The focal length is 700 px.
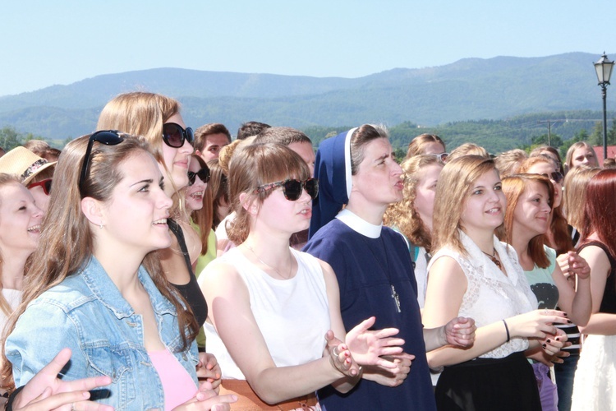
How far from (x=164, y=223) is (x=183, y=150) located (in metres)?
1.03

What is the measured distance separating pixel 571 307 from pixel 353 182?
2.36 metres

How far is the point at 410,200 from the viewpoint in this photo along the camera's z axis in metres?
5.47

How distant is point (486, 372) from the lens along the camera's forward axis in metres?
4.09

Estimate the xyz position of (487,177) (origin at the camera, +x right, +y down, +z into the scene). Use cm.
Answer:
(116, -18, 454)

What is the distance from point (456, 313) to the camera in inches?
160

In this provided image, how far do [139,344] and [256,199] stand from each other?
3.54 ft

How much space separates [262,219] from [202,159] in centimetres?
241

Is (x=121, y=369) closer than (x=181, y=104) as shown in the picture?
Yes

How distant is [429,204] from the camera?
539cm

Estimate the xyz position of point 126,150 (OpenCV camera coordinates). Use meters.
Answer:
(-0.69, -0.21, 2.69)

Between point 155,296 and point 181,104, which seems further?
point 181,104

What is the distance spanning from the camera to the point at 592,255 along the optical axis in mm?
5406

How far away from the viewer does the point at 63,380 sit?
205 cm

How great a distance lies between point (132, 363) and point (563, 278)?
378cm

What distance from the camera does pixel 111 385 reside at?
2369 mm

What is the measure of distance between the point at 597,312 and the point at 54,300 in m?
4.40

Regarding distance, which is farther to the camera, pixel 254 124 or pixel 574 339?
pixel 254 124

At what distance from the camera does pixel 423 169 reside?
556cm

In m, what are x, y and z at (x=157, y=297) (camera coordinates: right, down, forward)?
(-0.61, 0.37, 2.83)

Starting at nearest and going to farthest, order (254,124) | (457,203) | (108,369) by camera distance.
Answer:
(108,369), (457,203), (254,124)

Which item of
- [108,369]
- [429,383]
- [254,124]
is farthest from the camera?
[254,124]

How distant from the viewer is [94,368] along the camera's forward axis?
91.9 inches
